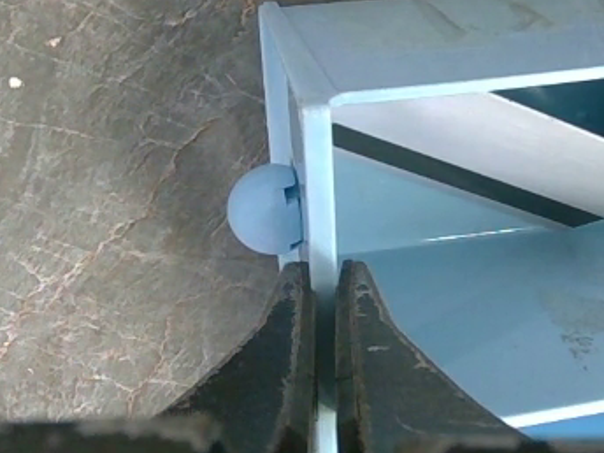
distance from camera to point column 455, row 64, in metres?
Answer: 0.126 metres from the camera.
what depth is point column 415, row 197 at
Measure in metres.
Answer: Close to 0.202 metres.
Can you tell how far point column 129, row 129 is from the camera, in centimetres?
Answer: About 18.8 centimetres from the camera.
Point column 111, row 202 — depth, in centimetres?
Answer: It's 19.8 centimetres away.
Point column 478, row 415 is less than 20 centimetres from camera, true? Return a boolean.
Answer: true
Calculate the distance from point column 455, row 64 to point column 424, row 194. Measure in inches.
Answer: 3.1 inches or so.
